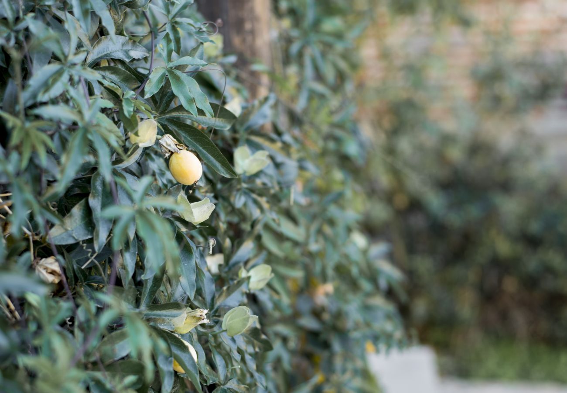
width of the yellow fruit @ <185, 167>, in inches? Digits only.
1.6
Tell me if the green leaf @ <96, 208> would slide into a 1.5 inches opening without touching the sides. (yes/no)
yes
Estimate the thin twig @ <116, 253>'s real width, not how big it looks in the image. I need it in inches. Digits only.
0.1
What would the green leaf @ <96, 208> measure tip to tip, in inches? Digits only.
3.6
